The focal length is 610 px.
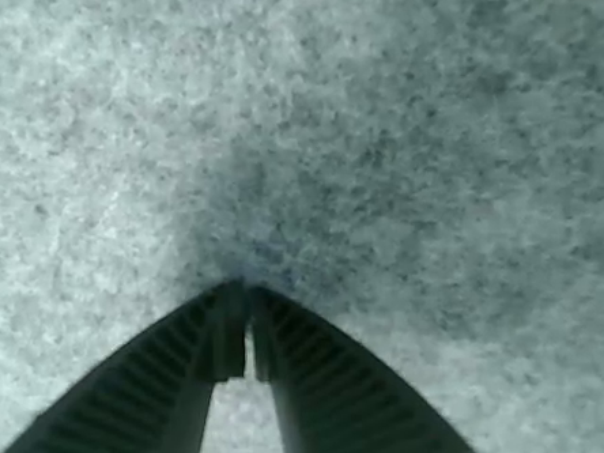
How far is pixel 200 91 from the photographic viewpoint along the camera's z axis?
100 millimetres

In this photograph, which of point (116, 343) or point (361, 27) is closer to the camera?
point (361, 27)

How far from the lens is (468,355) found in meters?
0.12

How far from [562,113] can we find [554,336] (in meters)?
0.04

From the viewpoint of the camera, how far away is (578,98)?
0.10m

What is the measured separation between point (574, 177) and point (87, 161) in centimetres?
8.4

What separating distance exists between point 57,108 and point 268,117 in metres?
0.04

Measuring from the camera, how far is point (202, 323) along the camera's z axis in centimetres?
10.8

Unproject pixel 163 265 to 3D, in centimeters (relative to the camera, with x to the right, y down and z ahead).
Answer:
(-2.5, 0.7, 11.3)

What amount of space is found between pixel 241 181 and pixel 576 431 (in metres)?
0.09

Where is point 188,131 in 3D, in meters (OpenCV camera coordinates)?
(-0.019, -0.016, 0.103)

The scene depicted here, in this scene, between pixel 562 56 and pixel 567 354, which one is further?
pixel 567 354

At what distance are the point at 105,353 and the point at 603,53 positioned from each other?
103 millimetres

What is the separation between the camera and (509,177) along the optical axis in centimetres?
10.8

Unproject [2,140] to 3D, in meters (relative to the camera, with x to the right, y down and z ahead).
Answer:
(-0.051, -0.015, 0.102)

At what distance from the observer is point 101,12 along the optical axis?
0.10m

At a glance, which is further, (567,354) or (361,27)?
(567,354)

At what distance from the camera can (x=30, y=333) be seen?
118 millimetres

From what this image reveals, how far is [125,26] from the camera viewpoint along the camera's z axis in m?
0.10

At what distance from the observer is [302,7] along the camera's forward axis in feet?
0.31

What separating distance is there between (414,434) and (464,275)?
0.04 meters
